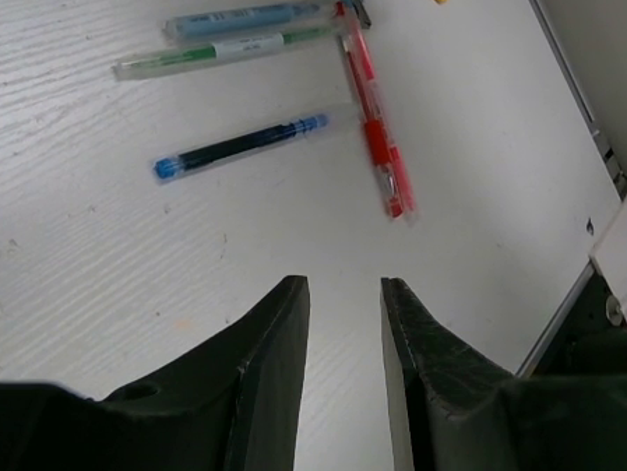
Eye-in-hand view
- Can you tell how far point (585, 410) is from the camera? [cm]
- approx. 3.2 cm
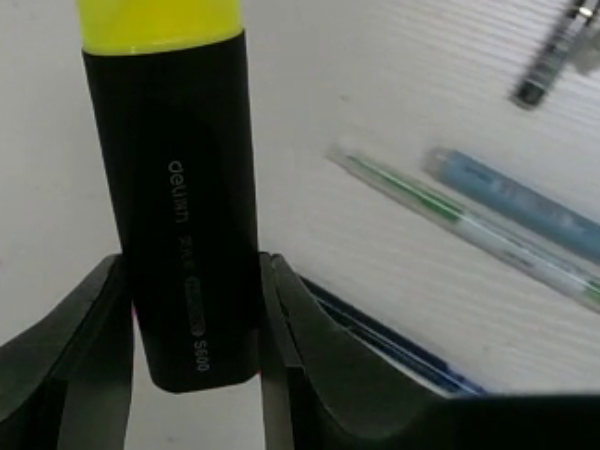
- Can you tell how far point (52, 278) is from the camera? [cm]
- approx. 30.2 cm
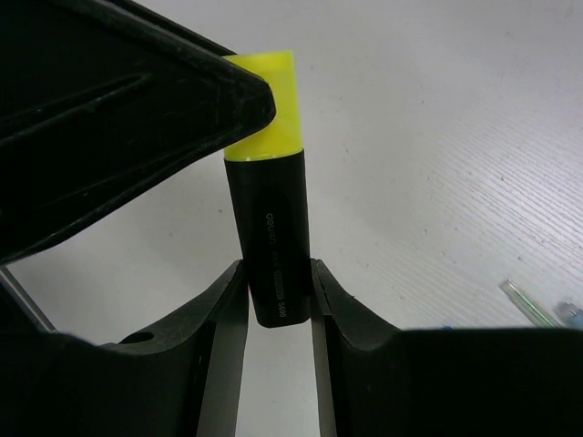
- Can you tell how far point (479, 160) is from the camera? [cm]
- approx. 25.7 cm
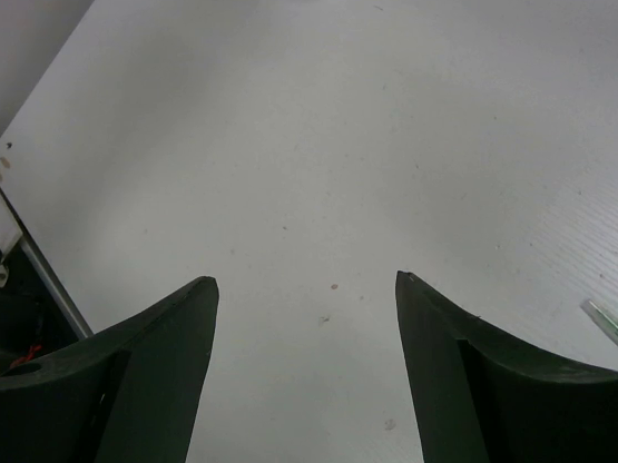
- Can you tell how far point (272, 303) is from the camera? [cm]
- approx. 37.2 cm
